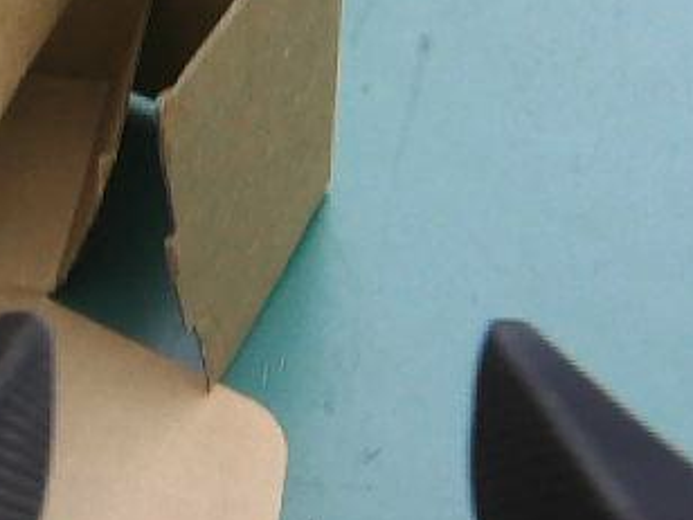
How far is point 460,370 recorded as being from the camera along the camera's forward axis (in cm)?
41.9

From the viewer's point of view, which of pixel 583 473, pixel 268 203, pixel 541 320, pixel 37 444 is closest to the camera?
pixel 583 473

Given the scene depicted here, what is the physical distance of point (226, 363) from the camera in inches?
16.00

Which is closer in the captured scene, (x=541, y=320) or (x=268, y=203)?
(x=268, y=203)

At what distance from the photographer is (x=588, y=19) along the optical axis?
19.85 inches

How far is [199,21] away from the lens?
1.337 feet

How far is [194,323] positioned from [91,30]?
0.147m

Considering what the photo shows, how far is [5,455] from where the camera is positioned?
10.3 centimetres

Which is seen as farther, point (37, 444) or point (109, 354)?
point (109, 354)

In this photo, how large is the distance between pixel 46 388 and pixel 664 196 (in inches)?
15.03

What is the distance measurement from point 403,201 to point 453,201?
0.020 meters

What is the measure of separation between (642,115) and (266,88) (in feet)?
0.716

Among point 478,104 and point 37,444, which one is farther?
point 478,104

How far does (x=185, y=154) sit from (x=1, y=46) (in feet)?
0.378

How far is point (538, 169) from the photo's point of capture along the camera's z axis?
463mm

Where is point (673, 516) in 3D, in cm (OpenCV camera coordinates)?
(2.3, 1.8, 8.7)

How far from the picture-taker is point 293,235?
42.4cm

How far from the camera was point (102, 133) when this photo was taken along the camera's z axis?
1.406 feet

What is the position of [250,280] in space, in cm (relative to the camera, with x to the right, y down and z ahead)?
(-3.3, 0.7, 39.2)

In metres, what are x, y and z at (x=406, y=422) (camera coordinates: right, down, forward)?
(0.020, 0.056, 0.408)

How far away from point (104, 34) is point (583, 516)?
1.225 feet

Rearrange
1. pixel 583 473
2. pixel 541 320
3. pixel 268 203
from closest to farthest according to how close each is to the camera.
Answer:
pixel 583 473 < pixel 268 203 < pixel 541 320

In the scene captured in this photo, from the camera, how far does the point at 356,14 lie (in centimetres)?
49.6
